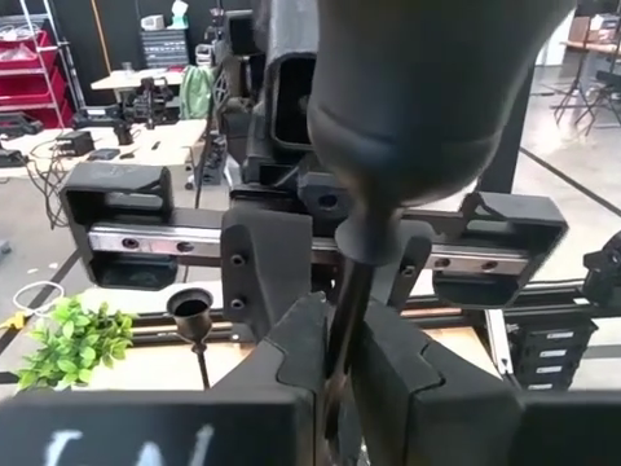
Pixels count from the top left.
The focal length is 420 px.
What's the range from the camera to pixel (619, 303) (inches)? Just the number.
29.5

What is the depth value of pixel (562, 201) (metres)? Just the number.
3.236

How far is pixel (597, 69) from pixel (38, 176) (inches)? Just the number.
229.2

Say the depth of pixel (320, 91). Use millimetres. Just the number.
66

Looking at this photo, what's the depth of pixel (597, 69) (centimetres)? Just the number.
499.6

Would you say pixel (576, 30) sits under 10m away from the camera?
yes

